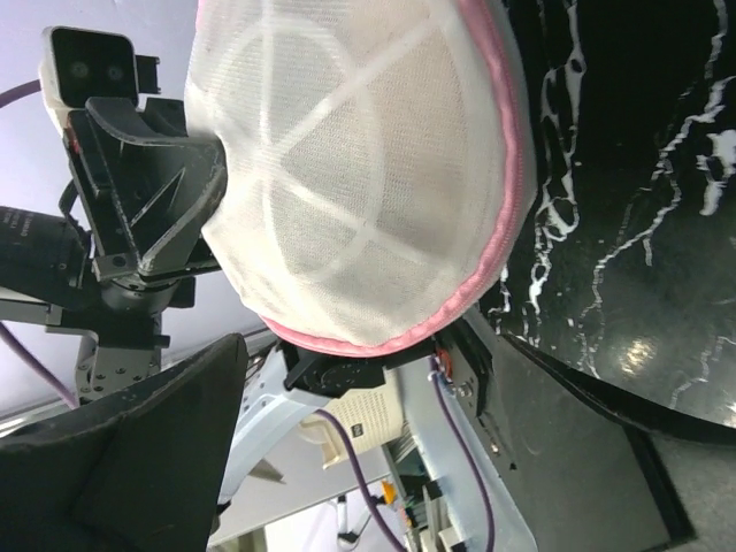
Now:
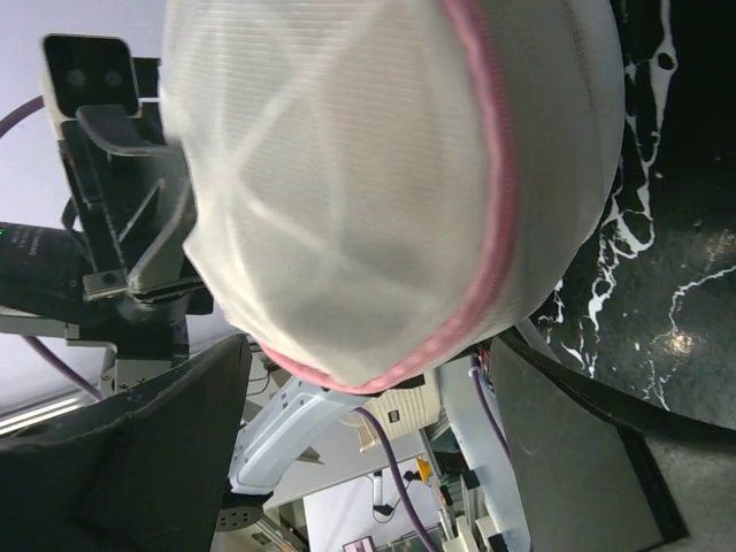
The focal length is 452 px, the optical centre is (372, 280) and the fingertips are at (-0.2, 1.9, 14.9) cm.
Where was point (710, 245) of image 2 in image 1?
[618, 221]
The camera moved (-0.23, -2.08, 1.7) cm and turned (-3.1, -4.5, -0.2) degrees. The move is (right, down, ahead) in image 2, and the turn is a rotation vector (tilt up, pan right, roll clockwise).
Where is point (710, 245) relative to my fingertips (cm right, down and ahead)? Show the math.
In image 1: (618, 221)
Lens distortion: small
Without the rotation = (618, 221) rotated by (3.1, 4.5, 0.2) degrees = (669, 193)
Shift in y = 193 - 245 = -52 px
Pixels from centre = 193 - 280 = -87 px
Depth = (focal length · move down - pixels from centre · move ahead) / shift = (452 · (-2.08) - (-87) · 1.7) / (-52) = (-940.16 - (-147.9)) / (-52) = -792.26 / (-52) = 15.2 cm
Right of the camera = (x - centre x) · depth / focal length = (710 - 372) · 15.2 / 452 = 11.4 cm
Down from the camera = (y - centre y) · depth / focal length = (245 - 280) · 15.2 / 452 = -1.2 cm
Offset = (right, down, depth) - fingertips = (11.4, -1.2, 15.2) - (-0.2, 1.9, 14.9) = (11.6, -3.1, 0.3) cm
Would the fingertips close on that exact spot? no
